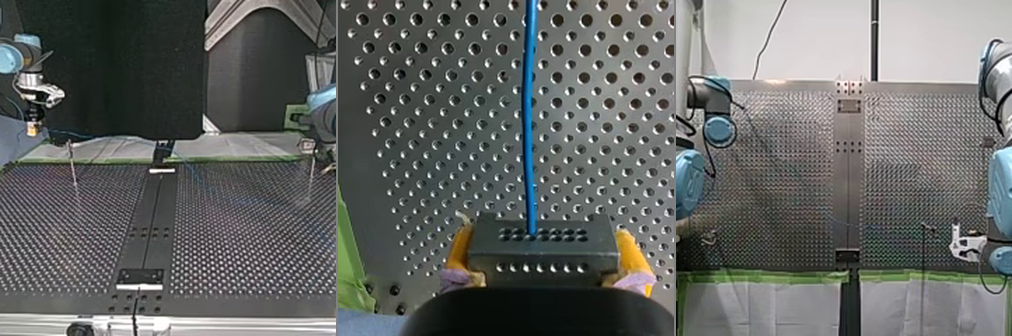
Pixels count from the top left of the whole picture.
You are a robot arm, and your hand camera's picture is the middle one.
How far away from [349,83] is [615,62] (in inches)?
8.09

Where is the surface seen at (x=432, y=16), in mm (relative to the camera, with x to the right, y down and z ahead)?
(-51, -107, 307)

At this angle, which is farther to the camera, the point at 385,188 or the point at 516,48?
the point at 385,188

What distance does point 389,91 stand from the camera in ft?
1.12

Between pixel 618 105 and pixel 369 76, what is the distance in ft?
0.63

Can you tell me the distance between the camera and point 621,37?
0.29m

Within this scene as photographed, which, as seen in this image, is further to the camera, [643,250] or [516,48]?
[643,250]

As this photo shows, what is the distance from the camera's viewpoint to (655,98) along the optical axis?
0.31 meters

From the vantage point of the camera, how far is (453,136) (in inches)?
13.93

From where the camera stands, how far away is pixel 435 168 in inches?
14.68

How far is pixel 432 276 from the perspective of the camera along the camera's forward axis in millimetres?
442

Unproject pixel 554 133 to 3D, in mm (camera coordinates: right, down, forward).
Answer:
(39, -28, 338)

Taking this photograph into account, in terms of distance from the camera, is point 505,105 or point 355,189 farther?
point 355,189

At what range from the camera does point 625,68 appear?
0.30m

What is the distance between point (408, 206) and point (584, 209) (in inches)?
6.42

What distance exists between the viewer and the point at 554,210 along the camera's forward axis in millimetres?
378

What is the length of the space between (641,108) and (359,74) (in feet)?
0.71

